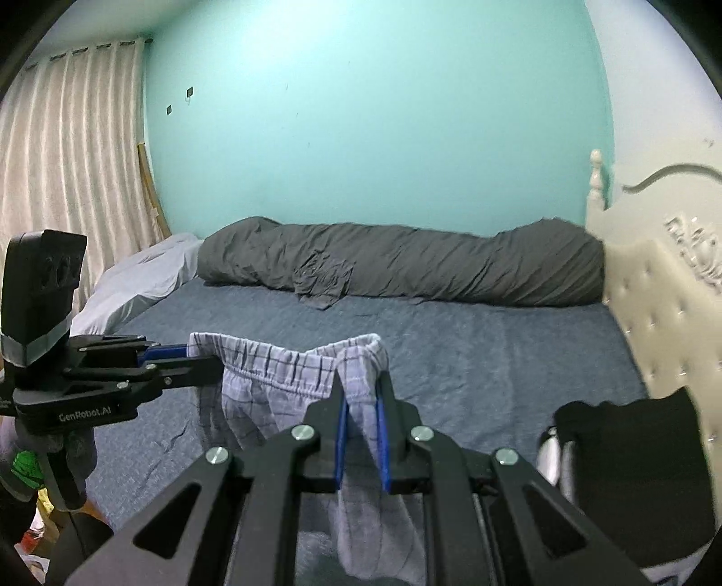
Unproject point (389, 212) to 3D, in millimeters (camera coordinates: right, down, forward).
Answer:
(112, -401, 1090)

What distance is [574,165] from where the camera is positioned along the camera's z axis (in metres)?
0.716

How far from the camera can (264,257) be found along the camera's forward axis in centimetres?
104.8

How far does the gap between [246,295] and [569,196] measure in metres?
1.356

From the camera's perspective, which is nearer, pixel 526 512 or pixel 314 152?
pixel 526 512

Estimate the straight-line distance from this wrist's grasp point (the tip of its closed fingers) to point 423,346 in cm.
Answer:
61.8

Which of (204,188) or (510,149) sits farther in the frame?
(204,188)

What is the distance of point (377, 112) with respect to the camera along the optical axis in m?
0.886

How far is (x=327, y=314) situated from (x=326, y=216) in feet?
1.707

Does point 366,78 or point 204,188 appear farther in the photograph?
point 204,188

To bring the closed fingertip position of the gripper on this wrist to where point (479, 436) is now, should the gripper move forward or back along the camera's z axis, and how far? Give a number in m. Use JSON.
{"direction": "forward", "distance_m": 0.343}

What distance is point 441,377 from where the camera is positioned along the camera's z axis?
24.50 inches

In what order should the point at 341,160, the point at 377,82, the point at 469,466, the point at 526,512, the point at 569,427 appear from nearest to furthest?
the point at 526,512 → the point at 469,466 → the point at 569,427 → the point at 377,82 → the point at 341,160

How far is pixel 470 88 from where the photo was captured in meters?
0.718

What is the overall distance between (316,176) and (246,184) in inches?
16.31

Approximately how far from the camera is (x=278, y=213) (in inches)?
49.19

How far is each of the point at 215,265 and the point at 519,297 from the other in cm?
115.8

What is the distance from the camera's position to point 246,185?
4.026 ft

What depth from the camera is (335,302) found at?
950mm

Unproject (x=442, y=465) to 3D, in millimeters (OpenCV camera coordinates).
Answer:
(21, 40, 62)

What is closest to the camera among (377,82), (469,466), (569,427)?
(469,466)

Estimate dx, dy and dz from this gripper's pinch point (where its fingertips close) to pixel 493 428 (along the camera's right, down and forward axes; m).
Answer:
(0.264, 0.200, 0.349)

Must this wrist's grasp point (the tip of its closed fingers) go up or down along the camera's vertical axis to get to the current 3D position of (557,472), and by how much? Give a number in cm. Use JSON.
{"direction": "down", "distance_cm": 21.5}

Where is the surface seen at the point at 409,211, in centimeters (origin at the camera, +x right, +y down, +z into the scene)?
(19.4, -40.1, 106.1)

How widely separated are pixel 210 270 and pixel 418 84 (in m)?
1.129

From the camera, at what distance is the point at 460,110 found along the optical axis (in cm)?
78.3

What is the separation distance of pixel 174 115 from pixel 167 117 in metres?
0.096
